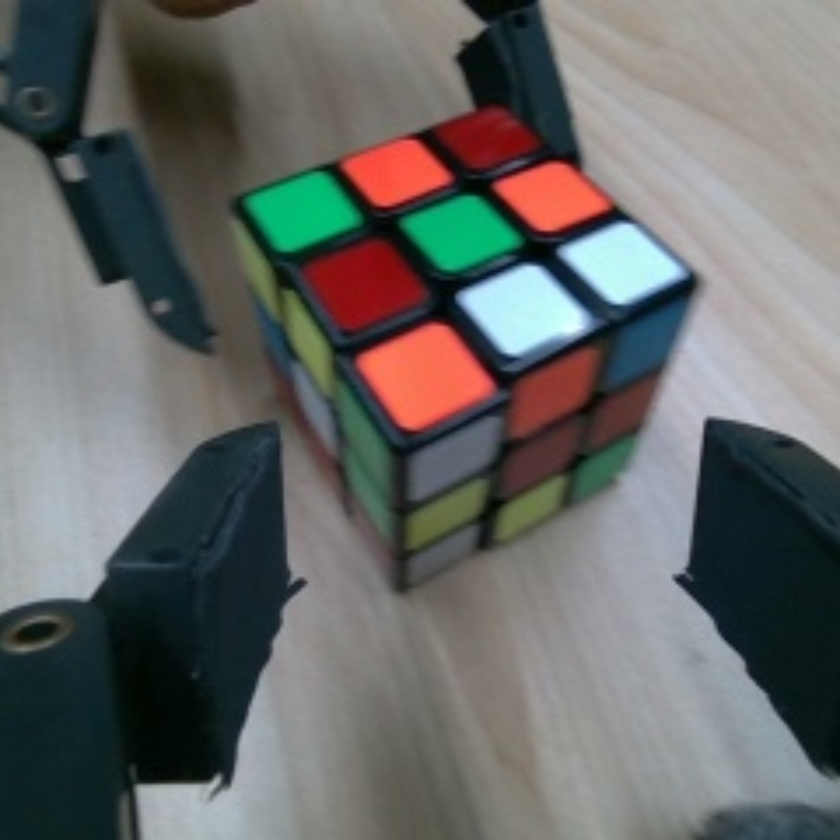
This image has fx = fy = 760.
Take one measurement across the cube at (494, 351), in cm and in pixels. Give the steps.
True span ≈ 7.6 cm
Opposite edges: (390, 142), (570, 502)
Span in pixels = √((570 - 390)² + (502 - 142)²) = 402 px
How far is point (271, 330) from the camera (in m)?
0.15
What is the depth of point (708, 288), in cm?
19.3
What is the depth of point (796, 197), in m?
0.21
